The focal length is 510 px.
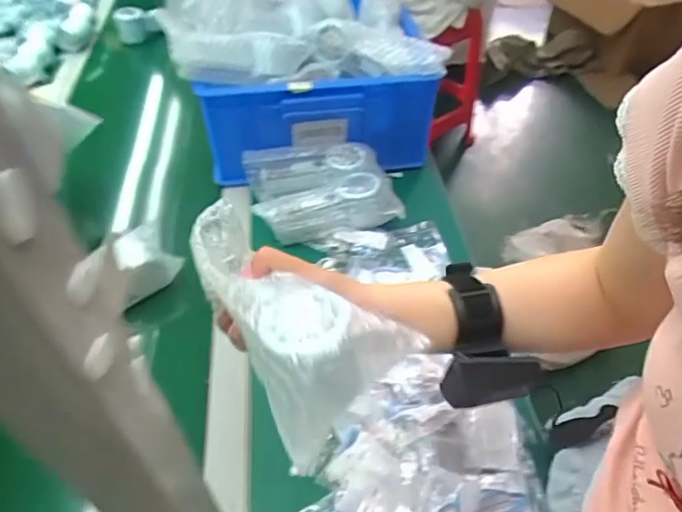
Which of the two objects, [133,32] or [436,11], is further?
[436,11]

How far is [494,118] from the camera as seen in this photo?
7.768 feet

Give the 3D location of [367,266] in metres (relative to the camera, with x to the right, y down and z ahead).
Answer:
(0.035, 0.014, 0.668)

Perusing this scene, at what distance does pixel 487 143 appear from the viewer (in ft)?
7.35

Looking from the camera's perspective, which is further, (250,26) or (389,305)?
(250,26)

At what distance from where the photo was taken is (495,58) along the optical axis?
8.563ft

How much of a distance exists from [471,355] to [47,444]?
1.663 feet

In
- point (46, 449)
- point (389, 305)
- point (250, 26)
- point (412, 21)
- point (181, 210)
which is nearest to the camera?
point (389, 305)

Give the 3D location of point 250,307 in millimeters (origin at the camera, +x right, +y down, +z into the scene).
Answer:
(-55, 31, 309)

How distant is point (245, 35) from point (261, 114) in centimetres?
10.3

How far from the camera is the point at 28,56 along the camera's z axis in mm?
933

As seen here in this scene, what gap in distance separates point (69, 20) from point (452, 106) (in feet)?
4.75

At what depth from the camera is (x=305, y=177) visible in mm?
732

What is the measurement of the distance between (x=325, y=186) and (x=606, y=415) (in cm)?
45.3

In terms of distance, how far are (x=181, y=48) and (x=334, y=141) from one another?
24.4 cm

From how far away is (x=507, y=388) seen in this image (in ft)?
1.20

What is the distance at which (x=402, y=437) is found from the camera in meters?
0.45

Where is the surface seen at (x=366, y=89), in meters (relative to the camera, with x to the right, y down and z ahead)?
(0.034, -0.229, 0.704)

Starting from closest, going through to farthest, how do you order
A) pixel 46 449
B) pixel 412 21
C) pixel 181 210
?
1. pixel 46 449
2. pixel 181 210
3. pixel 412 21

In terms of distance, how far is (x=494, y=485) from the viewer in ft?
1.56

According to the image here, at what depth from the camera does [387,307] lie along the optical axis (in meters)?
0.37

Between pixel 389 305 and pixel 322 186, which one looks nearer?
pixel 389 305

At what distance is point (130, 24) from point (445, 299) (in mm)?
999
